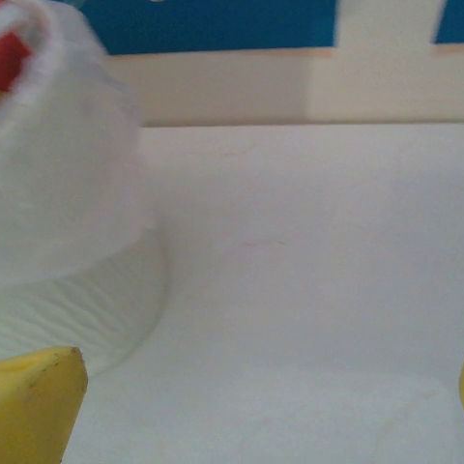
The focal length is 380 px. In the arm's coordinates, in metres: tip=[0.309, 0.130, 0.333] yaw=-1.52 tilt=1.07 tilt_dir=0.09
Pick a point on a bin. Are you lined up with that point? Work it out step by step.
Bin: at (56, 290)
Going straight down, the gripper lands at: (293, 460)
Error right in the image ≈ -0.168 m
Error up in the image ≈ 0.096 m
Image right, in the arm's axes = (cos(yaw), sin(yaw)) = (cos(-1.52), sin(-1.52)) = (0.051, -0.999)
Image up, in the arm's axes = (-sin(yaw), cos(yaw)) = (0.999, 0.051)
Move = error right × image right + error up × image up = -0.168 × (0.051, -0.999) + 0.096 × (0.999, 0.051) = (0.087, 0.173) m
Goal = tip + move = (0.309, 0.130) + (0.087, 0.173) = (0.396, 0.303) m
Distance to move = √(0.087² + 0.173²) = 0.194 m
Lined up (within 0.02 m)? 0.194 ≥ 0.02, so no
